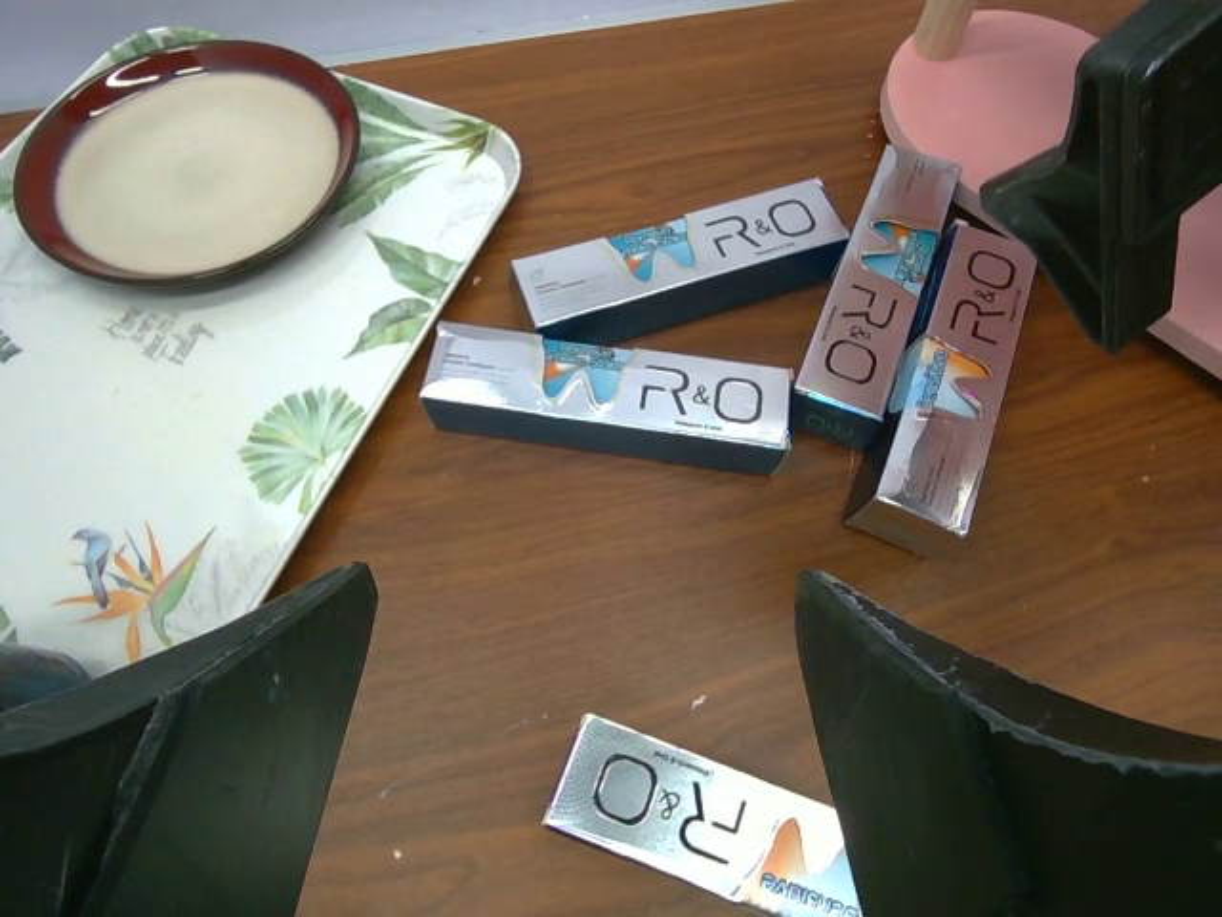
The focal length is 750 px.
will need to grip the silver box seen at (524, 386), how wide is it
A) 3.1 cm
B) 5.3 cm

B) 5.3 cm

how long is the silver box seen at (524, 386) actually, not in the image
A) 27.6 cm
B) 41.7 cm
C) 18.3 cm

C) 18.3 cm

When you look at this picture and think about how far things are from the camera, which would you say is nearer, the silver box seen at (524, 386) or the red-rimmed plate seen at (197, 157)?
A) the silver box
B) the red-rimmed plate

A) the silver box

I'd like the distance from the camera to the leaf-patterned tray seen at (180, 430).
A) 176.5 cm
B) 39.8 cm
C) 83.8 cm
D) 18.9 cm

B) 39.8 cm

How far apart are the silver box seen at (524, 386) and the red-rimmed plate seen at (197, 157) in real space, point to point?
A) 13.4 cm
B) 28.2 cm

B) 28.2 cm

